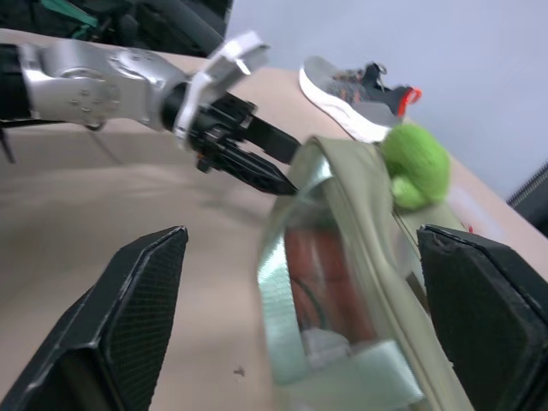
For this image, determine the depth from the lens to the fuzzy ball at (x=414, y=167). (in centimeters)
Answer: 23.9 centimeters
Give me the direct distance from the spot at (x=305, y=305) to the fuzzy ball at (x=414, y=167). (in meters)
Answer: 0.131 meters
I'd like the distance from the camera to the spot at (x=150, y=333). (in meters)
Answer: 0.072 meters
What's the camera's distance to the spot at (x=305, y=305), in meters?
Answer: 0.259 meters
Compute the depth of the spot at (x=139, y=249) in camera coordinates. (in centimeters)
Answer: 7.7 centimeters
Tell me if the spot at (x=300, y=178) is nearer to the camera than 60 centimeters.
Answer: Yes
